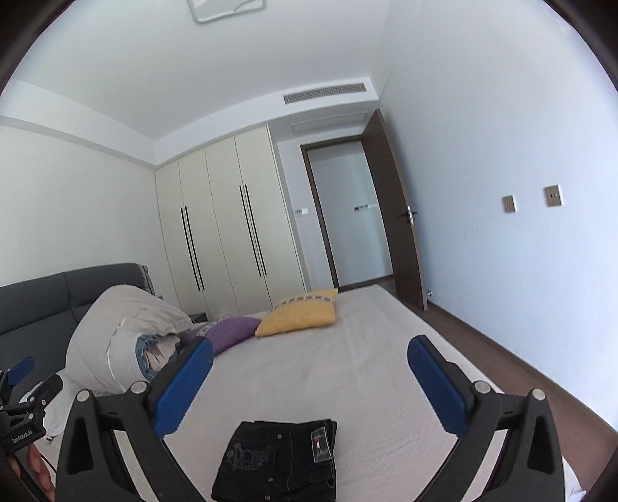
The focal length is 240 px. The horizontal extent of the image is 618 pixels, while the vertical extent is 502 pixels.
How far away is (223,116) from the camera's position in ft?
7.373

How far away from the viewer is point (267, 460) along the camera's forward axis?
34.4cm

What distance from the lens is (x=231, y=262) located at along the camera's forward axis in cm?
233.1

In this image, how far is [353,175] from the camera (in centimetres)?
326.9

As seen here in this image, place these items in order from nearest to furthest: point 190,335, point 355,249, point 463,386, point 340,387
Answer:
point 463,386
point 340,387
point 190,335
point 355,249

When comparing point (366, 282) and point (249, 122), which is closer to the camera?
point (249, 122)

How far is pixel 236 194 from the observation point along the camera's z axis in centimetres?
223.7

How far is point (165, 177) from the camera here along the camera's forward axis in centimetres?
219.8

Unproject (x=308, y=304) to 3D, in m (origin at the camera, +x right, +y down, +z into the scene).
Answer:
(-0.003, 0.201, 1.194)

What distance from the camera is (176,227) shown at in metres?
2.262

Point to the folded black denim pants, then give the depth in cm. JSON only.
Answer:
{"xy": [278, 463], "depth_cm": 33.2}

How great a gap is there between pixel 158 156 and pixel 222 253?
1575mm

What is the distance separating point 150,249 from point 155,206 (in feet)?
1.792

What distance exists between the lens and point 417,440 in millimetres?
317

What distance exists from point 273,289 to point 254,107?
2071 mm

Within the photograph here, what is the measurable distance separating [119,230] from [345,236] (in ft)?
9.378

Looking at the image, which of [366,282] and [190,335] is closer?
[190,335]

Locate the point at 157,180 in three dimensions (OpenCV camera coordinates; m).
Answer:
(-1.738, -0.971, 2.196)
